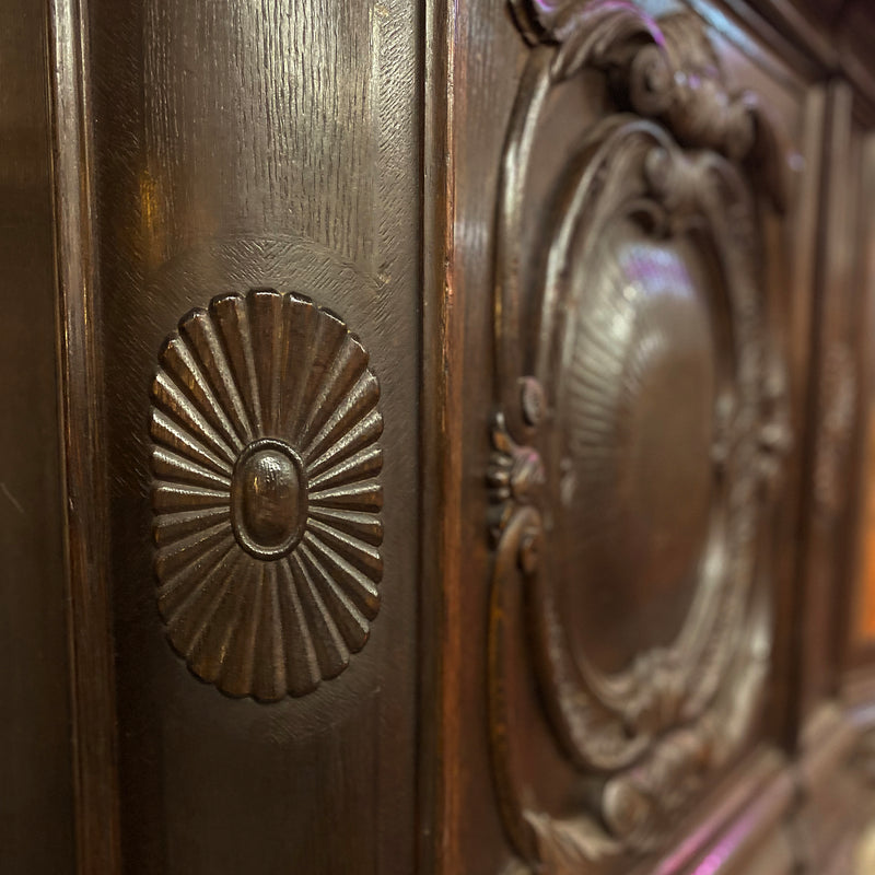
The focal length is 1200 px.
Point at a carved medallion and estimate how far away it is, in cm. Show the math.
Position in the image: (266, 493)
Opposite edges: (263, 293), (269, 700)
Span in pixels = √((269 - 263)² + (700 - 293)²) = 407 px
Actual span ≈ 13.0 cm
Depth = focal length × actual span / span in pixels = 1200 × 13.0 / 407 = 38.3 cm
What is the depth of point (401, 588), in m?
0.409
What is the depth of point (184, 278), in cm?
37.6
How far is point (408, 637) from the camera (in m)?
0.411
